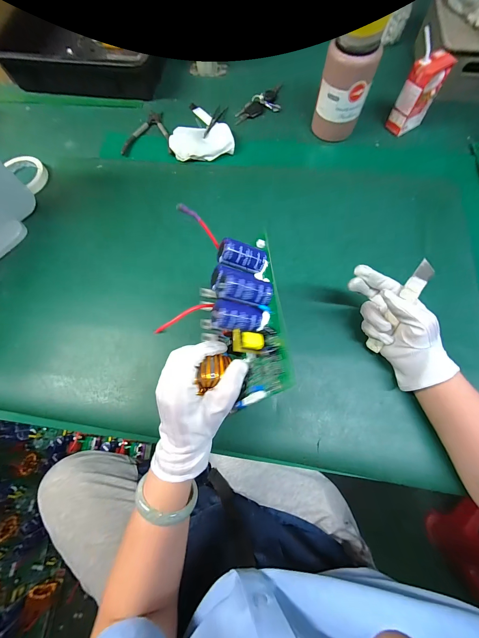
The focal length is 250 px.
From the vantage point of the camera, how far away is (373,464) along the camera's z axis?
33.0 centimetres

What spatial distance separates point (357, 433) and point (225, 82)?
0.798 meters

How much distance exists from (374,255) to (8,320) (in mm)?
641

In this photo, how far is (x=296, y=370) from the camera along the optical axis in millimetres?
374

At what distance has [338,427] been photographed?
347 millimetres

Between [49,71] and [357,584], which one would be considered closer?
[357,584]

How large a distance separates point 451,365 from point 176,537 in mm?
397

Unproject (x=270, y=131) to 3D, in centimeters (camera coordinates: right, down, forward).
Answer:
(6.6, -40.4, 53.9)

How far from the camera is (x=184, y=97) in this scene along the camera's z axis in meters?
0.586

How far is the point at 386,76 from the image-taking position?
56.1 centimetres

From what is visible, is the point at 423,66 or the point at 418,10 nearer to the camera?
the point at 423,66

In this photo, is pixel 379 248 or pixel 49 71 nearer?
pixel 379 248

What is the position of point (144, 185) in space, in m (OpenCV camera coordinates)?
(-0.190, -0.266, 0.498)

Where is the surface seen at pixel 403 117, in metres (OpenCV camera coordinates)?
(0.320, -0.394, 0.488)

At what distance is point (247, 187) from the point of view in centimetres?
48.5

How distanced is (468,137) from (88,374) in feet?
2.756

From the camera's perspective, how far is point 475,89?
503 millimetres

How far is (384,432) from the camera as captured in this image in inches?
13.62

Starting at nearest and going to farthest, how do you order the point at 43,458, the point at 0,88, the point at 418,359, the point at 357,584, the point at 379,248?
the point at 357,584 → the point at 418,359 → the point at 379,248 → the point at 0,88 → the point at 43,458

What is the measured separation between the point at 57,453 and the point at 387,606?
0.867m

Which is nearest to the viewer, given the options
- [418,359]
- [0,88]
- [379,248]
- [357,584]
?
[357,584]

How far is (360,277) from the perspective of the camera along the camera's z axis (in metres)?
0.334

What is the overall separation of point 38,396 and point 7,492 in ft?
2.067
